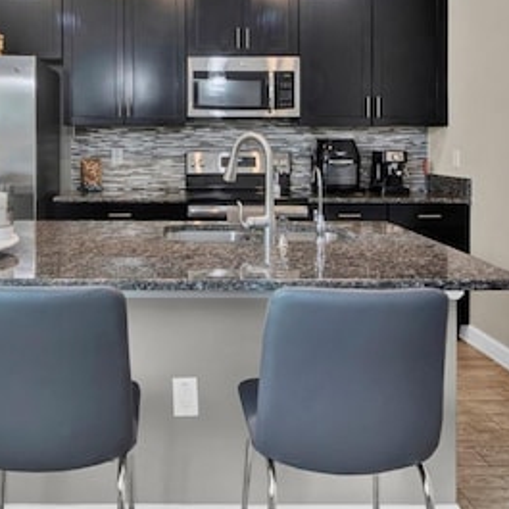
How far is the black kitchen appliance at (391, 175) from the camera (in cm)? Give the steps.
Edge pixels: (389, 149), (389, 195)
Actual span ≈ 31.9 cm
Apparent span = 195 - 149 = 46 px
Focal length ≈ 700 px
Depth = focal length · actual span / apparent span = 700 · 31.9 / 46 = 485.4 cm
